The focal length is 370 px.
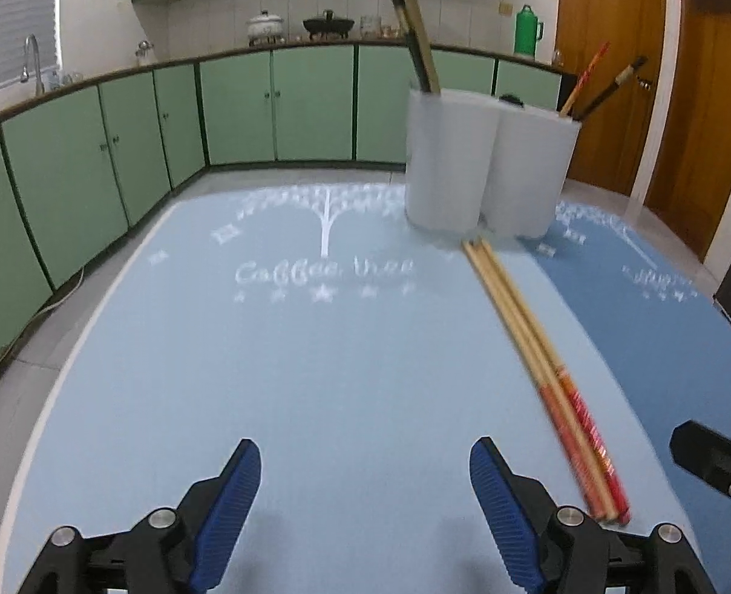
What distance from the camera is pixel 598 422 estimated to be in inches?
6.46

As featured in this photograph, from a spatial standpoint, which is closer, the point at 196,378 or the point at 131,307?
the point at 196,378

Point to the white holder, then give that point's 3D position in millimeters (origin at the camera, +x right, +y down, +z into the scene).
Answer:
(486, 170), at (102, -110, 294)

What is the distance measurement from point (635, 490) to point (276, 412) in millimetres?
187

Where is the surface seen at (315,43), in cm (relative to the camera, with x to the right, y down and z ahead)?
(-26.2, -139.0, 165.5)

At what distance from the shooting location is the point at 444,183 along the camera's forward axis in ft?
0.98

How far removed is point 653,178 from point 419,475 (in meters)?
3.11

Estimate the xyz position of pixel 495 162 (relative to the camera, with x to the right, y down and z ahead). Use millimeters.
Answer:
(110, -118, 289)

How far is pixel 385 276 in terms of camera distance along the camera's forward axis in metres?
0.26

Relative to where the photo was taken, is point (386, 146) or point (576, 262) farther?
point (386, 146)

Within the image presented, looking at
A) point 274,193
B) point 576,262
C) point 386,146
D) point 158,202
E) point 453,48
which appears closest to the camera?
point 576,262

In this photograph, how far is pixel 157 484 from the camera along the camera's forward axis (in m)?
0.13

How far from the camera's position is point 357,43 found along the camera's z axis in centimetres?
164.0

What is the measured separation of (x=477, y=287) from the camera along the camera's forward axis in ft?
0.84

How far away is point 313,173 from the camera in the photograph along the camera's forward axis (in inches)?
79.67

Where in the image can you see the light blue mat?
(304,370)

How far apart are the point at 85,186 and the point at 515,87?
207.8cm

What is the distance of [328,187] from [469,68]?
5.788ft

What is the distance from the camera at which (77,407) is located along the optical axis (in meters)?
0.16
